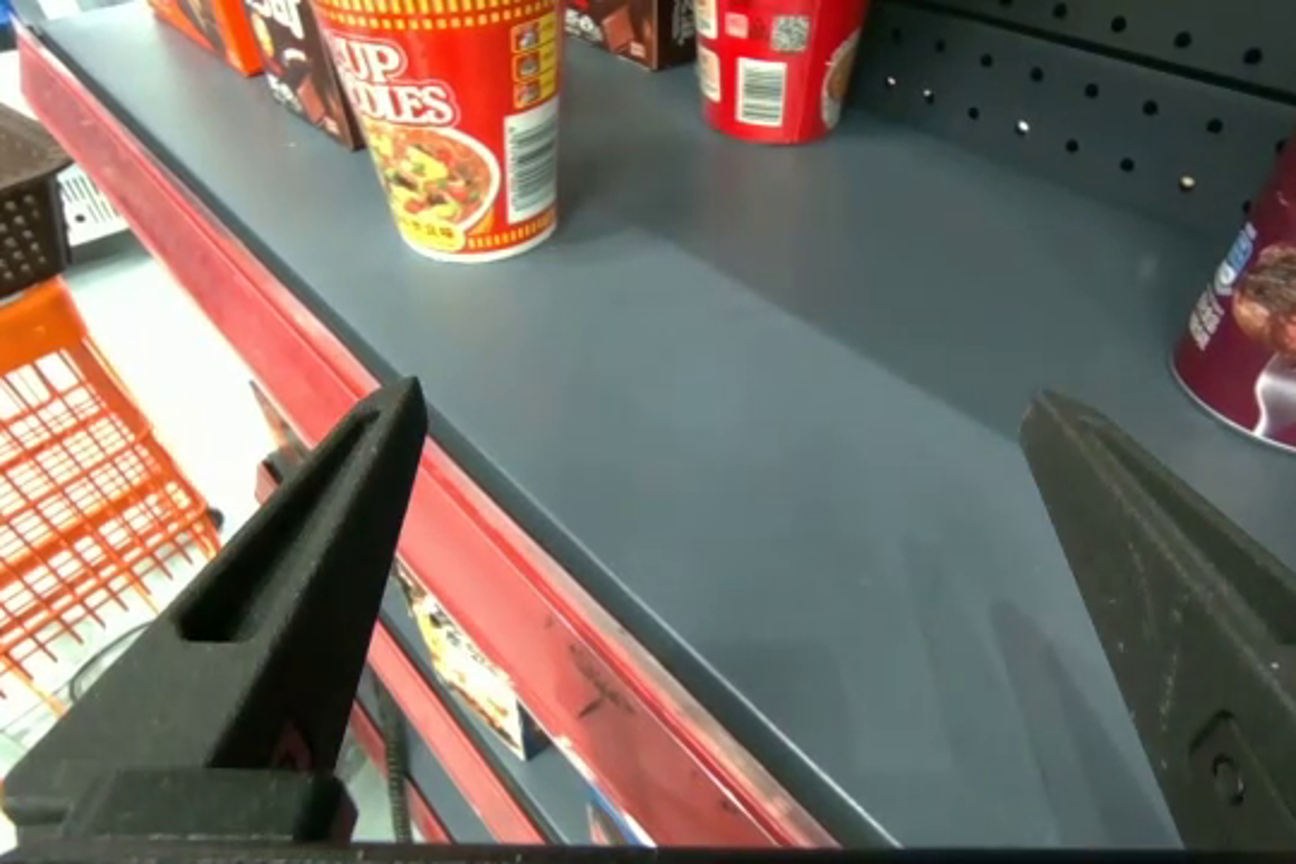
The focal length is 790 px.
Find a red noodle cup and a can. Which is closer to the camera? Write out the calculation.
Red noodle cup: pixel (445, 61), depth: about 26.5 cm
Can: pixel (776, 44), depth: about 37.0 cm
Depths: 26.5 < 37.0
Closer: red noodle cup
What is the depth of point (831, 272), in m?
0.329
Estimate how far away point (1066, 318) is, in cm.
30.6
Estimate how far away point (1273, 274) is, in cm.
24.0
